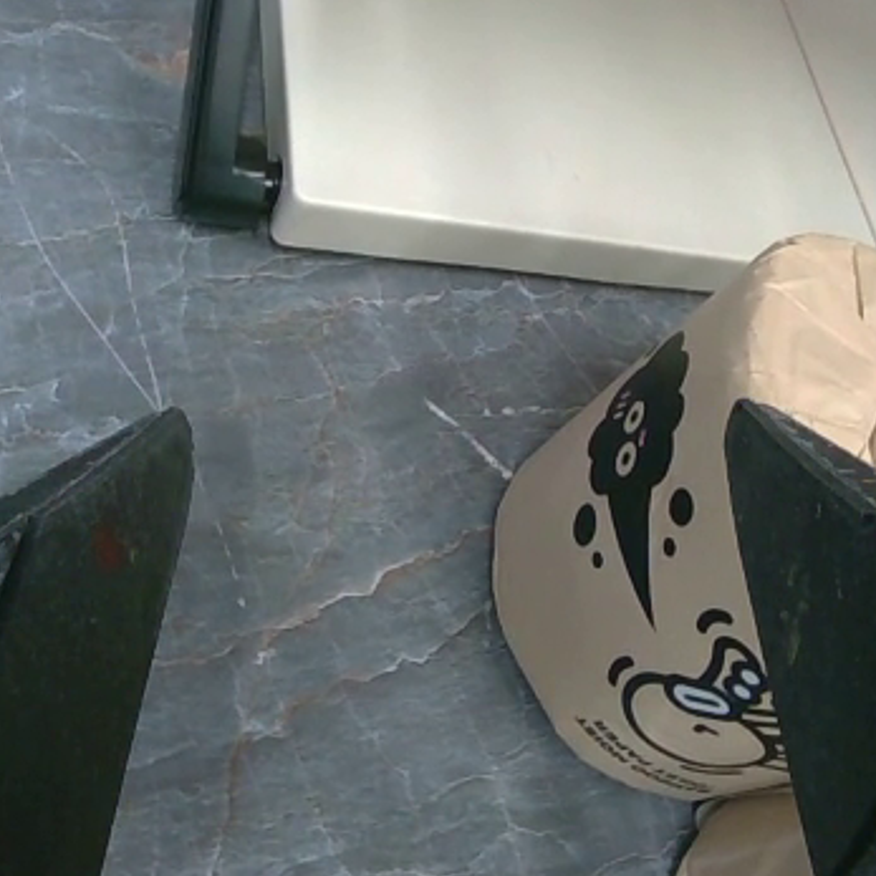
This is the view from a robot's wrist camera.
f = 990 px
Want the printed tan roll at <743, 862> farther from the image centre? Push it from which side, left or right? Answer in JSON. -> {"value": "left"}
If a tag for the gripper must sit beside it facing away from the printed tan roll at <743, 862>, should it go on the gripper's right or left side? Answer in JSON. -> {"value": "left"}
